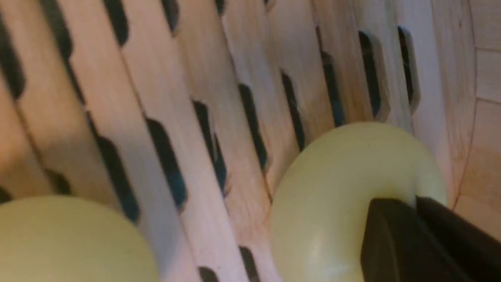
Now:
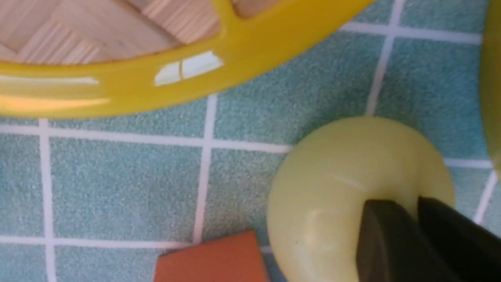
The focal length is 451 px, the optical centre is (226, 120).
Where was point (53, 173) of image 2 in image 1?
out of view
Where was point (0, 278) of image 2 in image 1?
out of view
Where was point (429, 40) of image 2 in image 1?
out of view
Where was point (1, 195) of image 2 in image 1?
out of view
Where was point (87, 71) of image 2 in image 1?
out of view
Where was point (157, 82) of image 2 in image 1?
out of view
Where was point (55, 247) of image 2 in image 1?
out of view
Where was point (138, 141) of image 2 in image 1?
out of view
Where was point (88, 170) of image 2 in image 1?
out of view
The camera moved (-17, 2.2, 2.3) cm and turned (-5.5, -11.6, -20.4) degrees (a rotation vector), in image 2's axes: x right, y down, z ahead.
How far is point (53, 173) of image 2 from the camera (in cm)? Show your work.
Same point in image 1: out of view, so can't triangulate
Depth by eye ≈ 13.4 cm
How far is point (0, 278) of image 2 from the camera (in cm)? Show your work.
Same point in image 1: out of view, so can't triangulate
Depth by eye ≈ 14.8 cm
